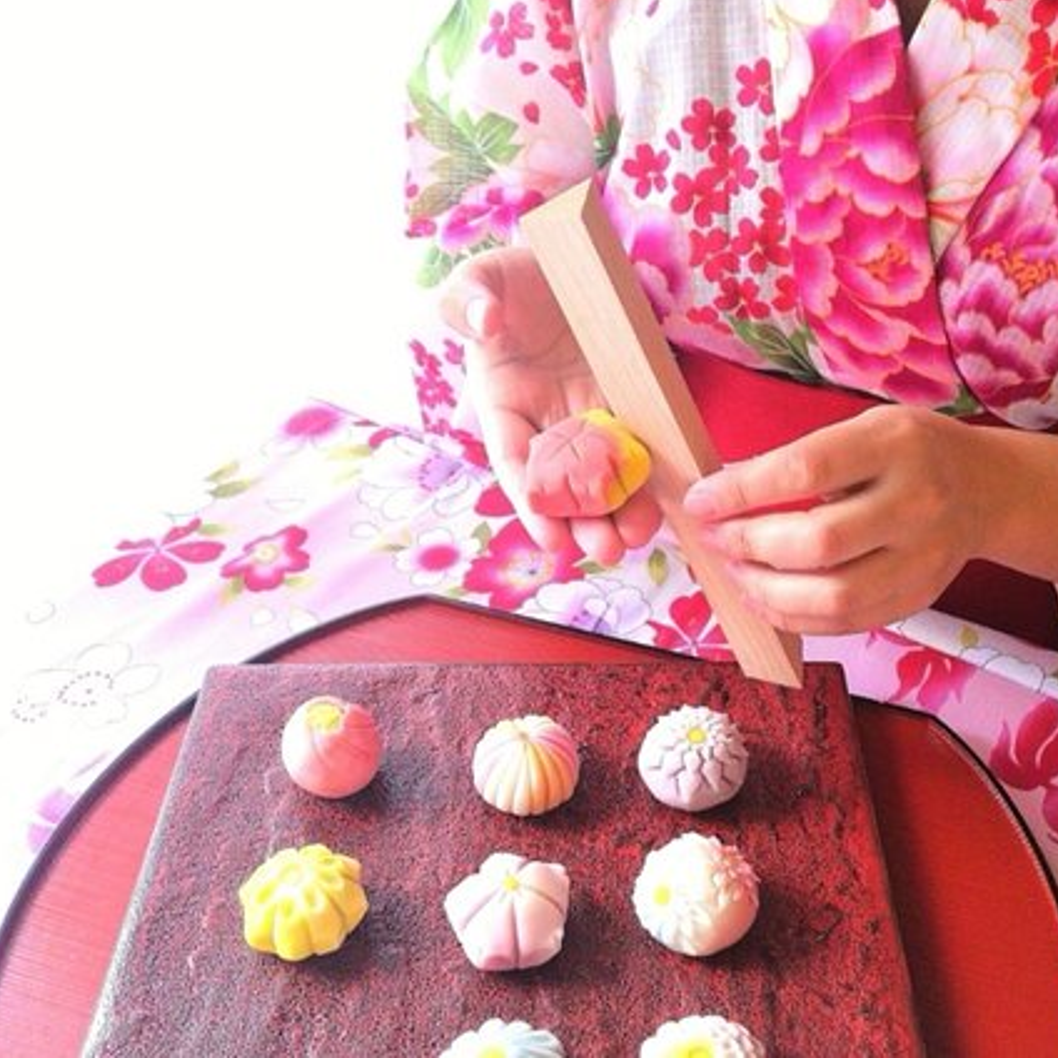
- the wooden modeling tool estimated length: 19 cm
- the chrysanthemum-shaped sweet at x=303, y=902 - width: 4 cm
- distance from camera to the wooden modeling tool: 77 cm
- estimated width of the orange nerikiri sweet in hand at x=585, y=467: 5 cm
- the white nerikiri sweet at x=697, y=894 grip opening: 4 cm
- true width of the pink and white nerikiri sweet at x=510, y=912: 4 cm
